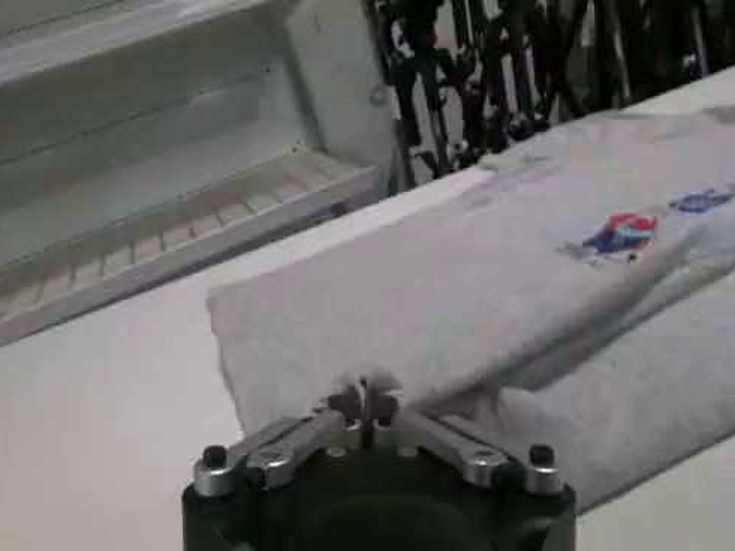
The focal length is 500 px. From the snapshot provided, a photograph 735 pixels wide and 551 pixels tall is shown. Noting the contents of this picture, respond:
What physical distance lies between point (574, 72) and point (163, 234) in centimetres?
115.4

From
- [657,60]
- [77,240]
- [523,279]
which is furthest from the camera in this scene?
[657,60]

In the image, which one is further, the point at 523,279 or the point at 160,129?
the point at 160,129

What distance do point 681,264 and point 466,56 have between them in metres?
0.801

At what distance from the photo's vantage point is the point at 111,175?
110.0 centimetres

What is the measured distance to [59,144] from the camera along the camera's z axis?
3.398 ft

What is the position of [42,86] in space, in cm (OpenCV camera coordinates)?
(-68.7, -40.1, 99.4)

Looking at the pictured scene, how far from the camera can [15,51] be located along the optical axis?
713 mm

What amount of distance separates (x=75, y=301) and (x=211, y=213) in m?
0.312

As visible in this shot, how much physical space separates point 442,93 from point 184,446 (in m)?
0.984

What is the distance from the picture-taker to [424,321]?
33.8cm

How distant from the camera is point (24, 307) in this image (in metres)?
0.793

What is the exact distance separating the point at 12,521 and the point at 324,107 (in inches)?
41.00

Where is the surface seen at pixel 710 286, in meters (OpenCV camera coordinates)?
(0.196, 0.007, 0.296)

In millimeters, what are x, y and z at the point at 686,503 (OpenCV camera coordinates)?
(122, 88, 196)

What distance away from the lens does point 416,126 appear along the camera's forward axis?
46.19 inches

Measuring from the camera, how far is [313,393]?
0.303 m

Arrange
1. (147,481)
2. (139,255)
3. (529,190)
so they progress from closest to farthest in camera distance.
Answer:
(147,481), (529,190), (139,255)

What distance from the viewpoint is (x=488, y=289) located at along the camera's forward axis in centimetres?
34.9

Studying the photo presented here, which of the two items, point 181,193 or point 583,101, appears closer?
point 181,193

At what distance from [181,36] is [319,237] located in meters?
0.816

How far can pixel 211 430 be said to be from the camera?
30.1 cm

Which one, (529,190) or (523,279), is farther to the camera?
(529,190)
